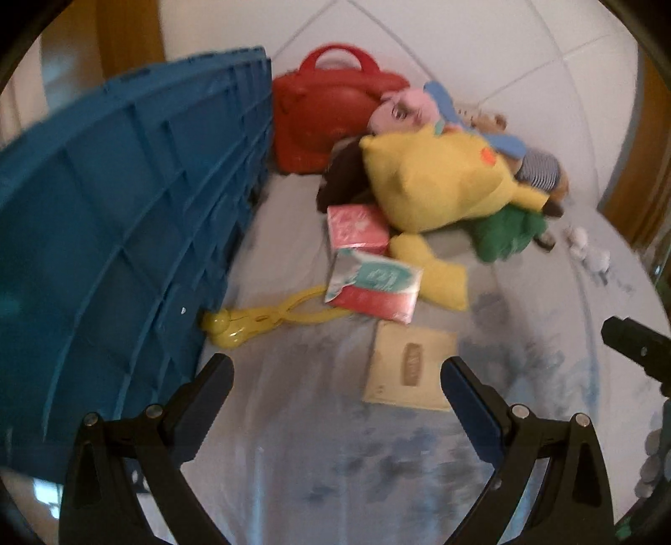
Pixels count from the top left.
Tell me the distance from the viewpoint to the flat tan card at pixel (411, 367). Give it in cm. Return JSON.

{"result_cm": 26.4}

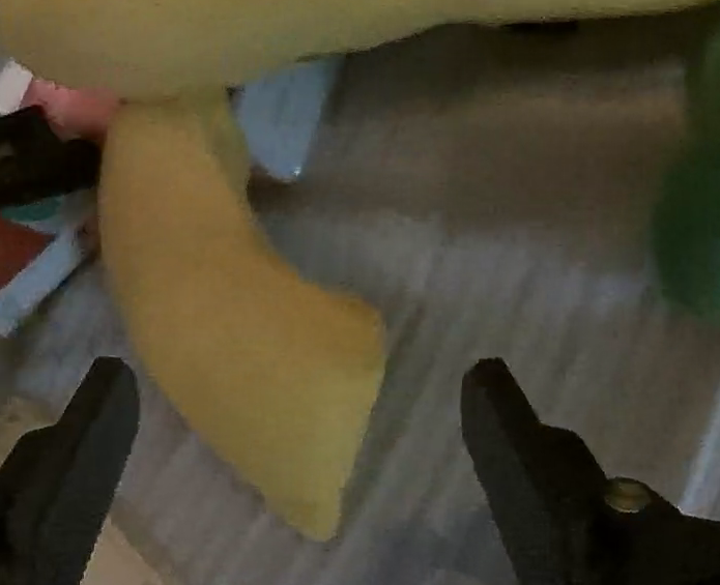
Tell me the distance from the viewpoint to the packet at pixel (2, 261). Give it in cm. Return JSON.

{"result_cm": 19.0}

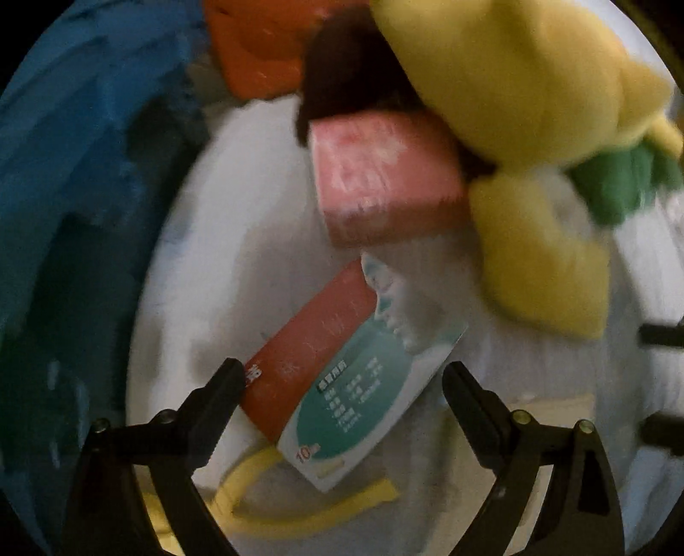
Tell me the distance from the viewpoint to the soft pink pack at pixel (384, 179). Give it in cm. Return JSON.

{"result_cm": 11.8}

